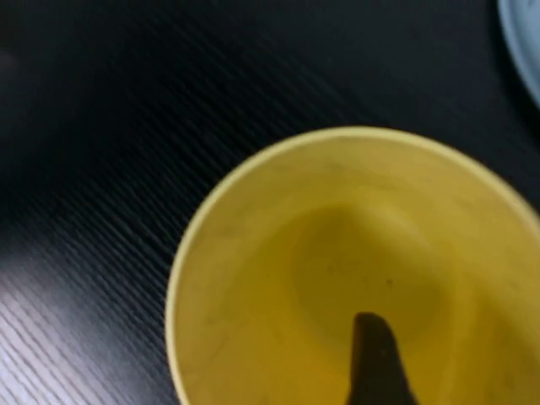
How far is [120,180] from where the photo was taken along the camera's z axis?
9.38 inches

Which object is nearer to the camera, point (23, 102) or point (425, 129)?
point (425, 129)

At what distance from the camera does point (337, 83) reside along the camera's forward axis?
226 millimetres

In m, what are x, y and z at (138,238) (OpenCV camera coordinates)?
(-0.057, 0.013, 0.233)

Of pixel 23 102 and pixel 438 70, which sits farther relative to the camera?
pixel 23 102

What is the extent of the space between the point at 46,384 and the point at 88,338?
0.028 metres

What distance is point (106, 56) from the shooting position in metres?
0.249

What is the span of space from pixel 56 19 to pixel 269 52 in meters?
0.111

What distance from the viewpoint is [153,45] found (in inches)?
9.64

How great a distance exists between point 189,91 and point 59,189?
0.077m

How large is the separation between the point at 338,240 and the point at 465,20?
110mm

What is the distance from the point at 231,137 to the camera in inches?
9.11

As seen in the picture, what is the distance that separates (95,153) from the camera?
0.796 ft

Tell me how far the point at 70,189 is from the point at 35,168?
0.022 metres

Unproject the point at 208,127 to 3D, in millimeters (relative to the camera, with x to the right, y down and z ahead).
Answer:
(-25, -38, 234)

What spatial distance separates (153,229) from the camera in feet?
0.762

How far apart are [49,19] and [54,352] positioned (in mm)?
163

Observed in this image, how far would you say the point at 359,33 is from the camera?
0.747 ft

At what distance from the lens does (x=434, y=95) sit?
0.218 meters

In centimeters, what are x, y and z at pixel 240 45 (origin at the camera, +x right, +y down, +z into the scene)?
(-1.1, -7.6, 23.7)
